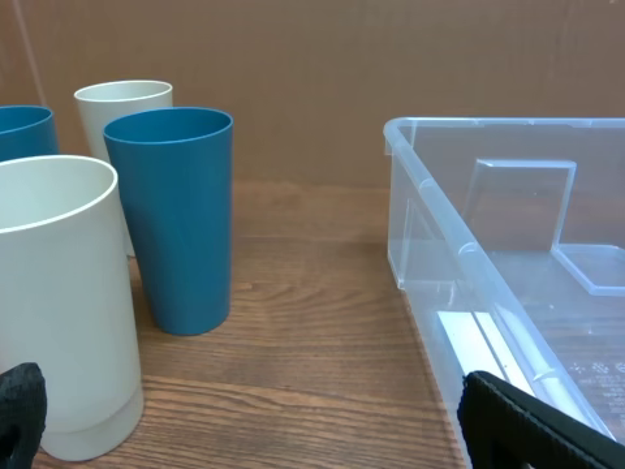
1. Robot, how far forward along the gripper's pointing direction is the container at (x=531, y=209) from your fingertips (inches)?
12.2
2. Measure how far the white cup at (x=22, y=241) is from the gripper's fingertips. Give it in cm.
12.5
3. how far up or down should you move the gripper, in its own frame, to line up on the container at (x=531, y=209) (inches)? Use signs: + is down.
3.4
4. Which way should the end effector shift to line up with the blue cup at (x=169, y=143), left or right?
left
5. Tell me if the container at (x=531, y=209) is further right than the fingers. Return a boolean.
True
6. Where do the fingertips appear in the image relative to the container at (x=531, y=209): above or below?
Below
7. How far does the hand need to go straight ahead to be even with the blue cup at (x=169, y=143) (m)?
0.183
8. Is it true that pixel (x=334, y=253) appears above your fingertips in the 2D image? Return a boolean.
True
